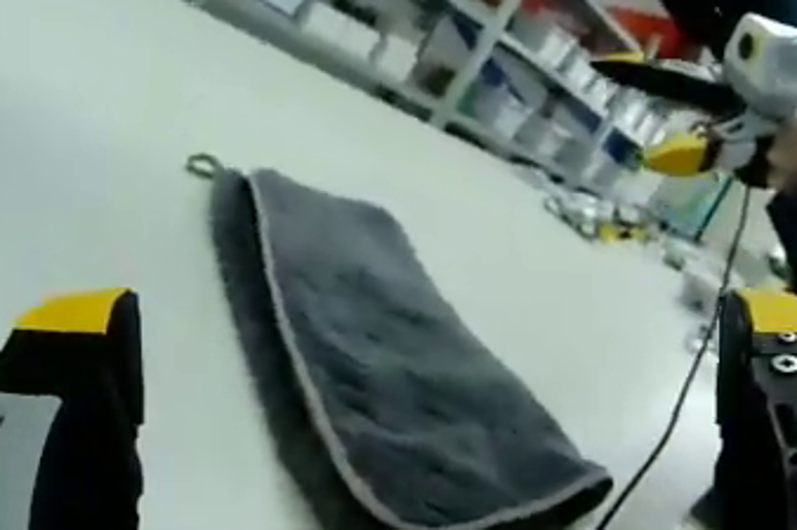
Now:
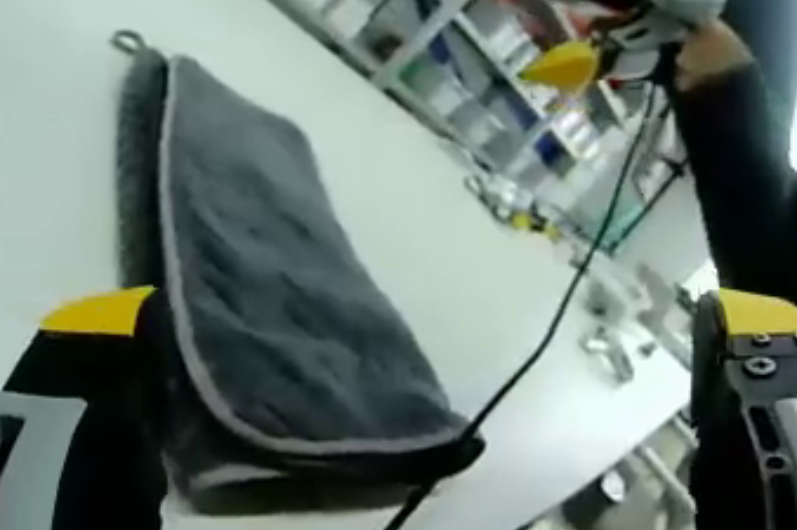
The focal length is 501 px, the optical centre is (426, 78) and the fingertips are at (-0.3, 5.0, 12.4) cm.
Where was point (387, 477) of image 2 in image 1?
[533, 529]
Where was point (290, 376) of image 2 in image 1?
[438, 469]
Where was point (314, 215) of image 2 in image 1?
[421, 299]
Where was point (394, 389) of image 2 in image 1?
[529, 452]
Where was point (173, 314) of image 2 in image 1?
[323, 438]
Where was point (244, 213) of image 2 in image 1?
[359, 320]
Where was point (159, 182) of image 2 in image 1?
[275, 313]
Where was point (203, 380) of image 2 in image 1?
[365, 493]
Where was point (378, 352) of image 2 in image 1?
[509, 421]
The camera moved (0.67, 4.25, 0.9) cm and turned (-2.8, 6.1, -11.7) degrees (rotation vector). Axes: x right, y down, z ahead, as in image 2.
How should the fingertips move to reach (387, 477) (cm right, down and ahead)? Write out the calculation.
In image 1: (533, 529)
Lens distortion: too large to triangulate
Estimated depth ≈ 16.9 cm
Right of the camera ≈ -1.7 cm
Down from the camera ≈ 17.7 cm
From the fingertips = (right, down, depth) − fingertips = (-1.7, 17.7, 16.9) − (-0.3, 5.0, 12.4) = (-1.4, 12.7, 4.5) cm
Between the fingers? no
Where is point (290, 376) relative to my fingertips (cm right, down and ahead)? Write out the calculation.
In image 1: (438, 469)
Lens distortion: too large to triangulate
Estimated depth ≈ 17.0 cm
Right of the camera ≈ -5.5 cm
Down from the camera ≈ 12.0 cm
From the fingertips = (right, down, depth) − fingertips = (-5.5, 12.0, 17.0) − (-0.3, 5.0, 12.4) = (-5.2, 7.0, 4.6) cm
Between the fingers? no
